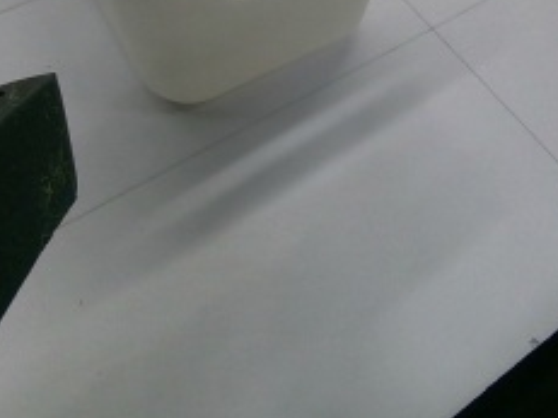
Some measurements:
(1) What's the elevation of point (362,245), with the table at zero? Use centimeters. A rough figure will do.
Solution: 0 centimetres
